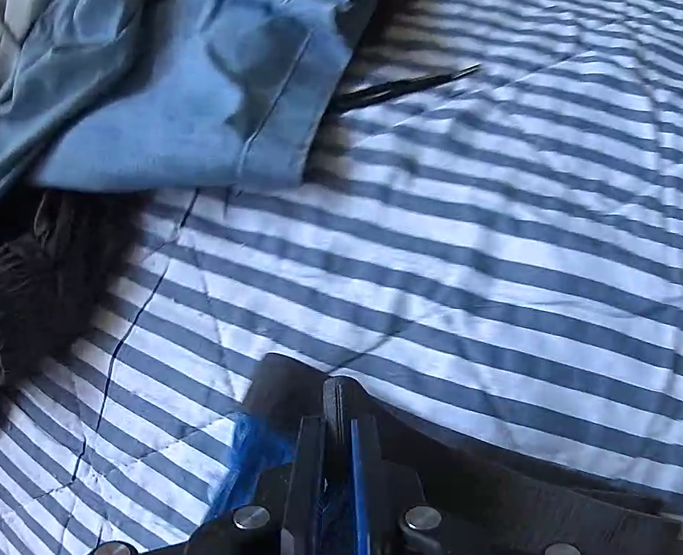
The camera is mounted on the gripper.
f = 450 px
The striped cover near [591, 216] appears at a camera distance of 20 cm.
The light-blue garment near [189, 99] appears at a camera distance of 24 cm.
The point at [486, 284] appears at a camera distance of 20 cm.
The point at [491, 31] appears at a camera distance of 27 cm.
